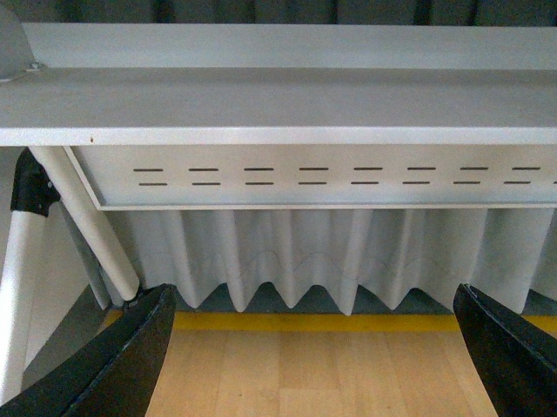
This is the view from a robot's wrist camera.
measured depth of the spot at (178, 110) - 40.3 cm.
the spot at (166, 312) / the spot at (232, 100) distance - 38.2 cm.
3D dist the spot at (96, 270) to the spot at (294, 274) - 42.9 cm.
